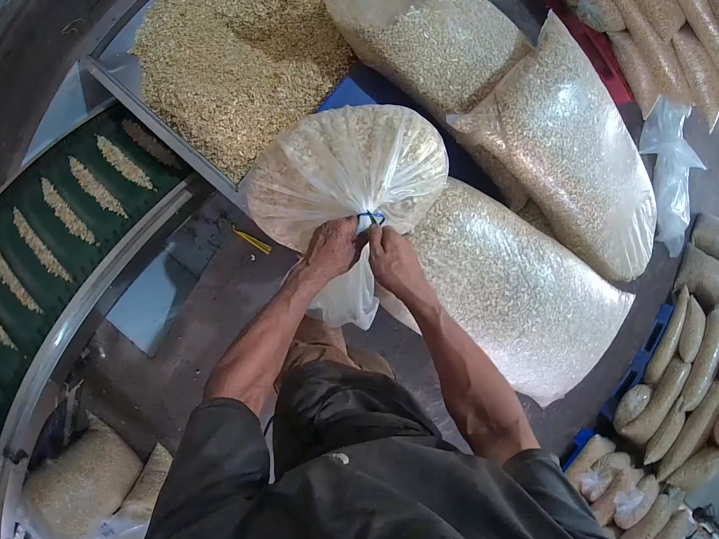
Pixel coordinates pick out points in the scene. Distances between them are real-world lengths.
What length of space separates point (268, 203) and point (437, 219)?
412 mm

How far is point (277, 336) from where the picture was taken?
406mm

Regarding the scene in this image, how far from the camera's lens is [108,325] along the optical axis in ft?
3.673

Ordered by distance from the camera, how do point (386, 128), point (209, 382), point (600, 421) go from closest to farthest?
point (209, 382) → point (386, 128) → point (600, 421)

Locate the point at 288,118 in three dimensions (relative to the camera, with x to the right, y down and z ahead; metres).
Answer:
(-0.264, -0.557, 1.030)

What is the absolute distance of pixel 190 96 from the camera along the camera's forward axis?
3.005 ft

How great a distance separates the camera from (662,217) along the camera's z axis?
4.708 ft

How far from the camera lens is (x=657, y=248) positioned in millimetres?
1494

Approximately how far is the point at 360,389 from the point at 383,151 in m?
0.428

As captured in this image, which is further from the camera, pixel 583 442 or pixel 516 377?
pixel 583 442

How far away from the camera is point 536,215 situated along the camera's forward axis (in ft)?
3.198

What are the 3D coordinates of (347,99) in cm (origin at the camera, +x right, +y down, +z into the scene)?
(-4.5, -58.6, 95.6)

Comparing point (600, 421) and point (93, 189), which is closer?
point (93, 189)

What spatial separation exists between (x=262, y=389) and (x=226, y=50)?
1.479 metres

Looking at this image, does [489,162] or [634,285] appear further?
[634,285]

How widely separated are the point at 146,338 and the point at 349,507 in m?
1.471

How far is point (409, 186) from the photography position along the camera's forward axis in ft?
1.938

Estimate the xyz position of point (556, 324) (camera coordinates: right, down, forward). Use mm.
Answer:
(572, 162, 768)

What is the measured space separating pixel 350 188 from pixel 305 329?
1.097 ft

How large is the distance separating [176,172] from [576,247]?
167.5 centimetres

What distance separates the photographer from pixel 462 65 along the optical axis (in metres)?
0.753

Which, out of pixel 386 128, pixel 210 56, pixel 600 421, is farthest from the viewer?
pixel 600 421

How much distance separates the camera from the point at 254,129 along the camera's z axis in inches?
40.45
